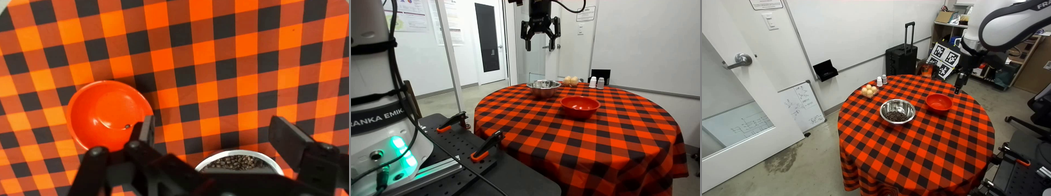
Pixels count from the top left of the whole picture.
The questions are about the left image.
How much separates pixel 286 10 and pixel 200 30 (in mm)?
155

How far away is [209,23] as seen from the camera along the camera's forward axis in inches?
15.23

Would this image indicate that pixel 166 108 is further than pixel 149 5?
Yes

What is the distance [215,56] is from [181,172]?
1.140 ft

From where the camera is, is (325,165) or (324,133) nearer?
(325,165)

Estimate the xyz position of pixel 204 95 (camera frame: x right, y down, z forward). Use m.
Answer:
(0.062, -0.004, 0.433)

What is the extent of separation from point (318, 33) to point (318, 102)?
140 mm

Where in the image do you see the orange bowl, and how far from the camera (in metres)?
(111, 103), 0.435 metres

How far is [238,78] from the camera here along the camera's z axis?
1.382 feet

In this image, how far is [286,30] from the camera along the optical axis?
1.285 feet

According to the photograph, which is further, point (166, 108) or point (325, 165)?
point (166, 108)

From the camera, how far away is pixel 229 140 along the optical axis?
0.469m

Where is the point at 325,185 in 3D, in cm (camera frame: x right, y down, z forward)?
(5.9, 3.4, 8.2)

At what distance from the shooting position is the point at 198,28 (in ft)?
1.278

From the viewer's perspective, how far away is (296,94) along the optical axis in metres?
0.434

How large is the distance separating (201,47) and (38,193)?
20.72 inches

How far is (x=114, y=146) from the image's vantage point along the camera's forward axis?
44.0 centimetres

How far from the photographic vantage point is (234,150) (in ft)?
1.296
